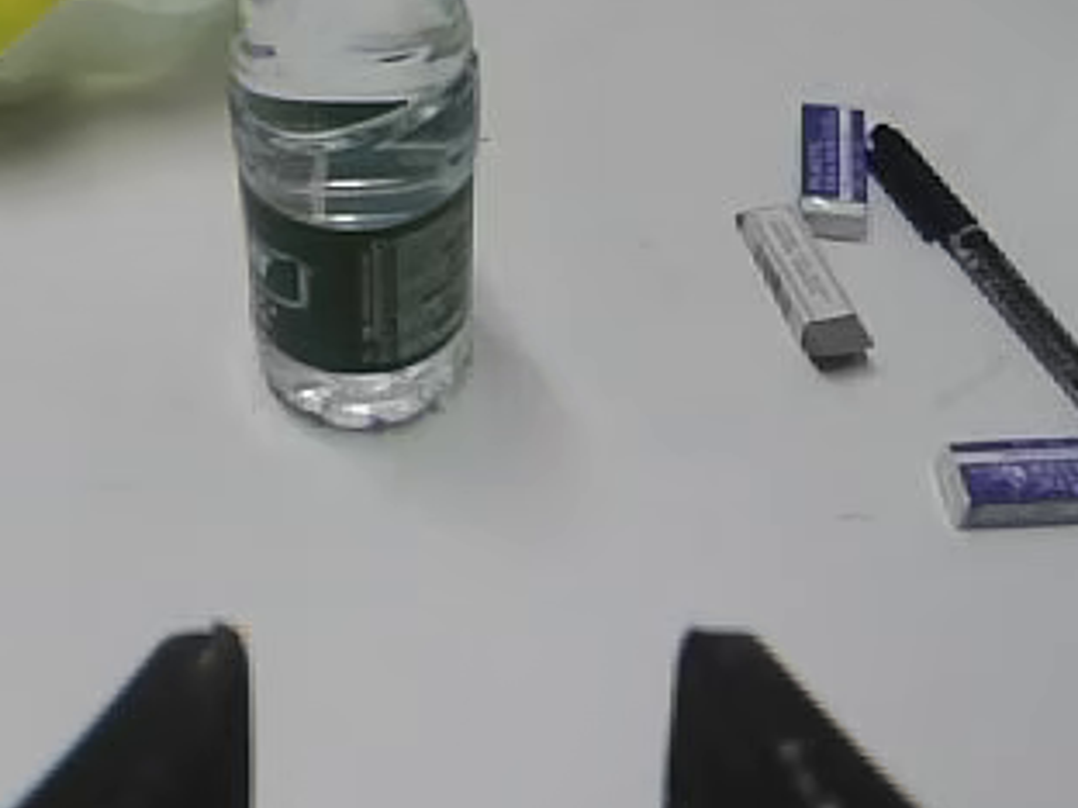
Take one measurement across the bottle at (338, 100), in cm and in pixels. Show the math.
True span ≈ 5.5 cm
Endpoints: (233, 100), (475, 100)
Span in pixels = 475 - 233 = 242 px
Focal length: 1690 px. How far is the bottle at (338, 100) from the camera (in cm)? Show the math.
Depth = focal length · true span / span in pixels = 1690 · 5.5 / 242 = 38.4 cm
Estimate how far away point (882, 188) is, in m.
0.522
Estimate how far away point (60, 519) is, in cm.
43.1
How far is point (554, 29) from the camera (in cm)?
57.3
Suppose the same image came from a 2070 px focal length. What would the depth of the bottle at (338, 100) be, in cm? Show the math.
Depth = focal length · true span / span in pixels = 2070 · 5.5 / 242 = 47.0 cm
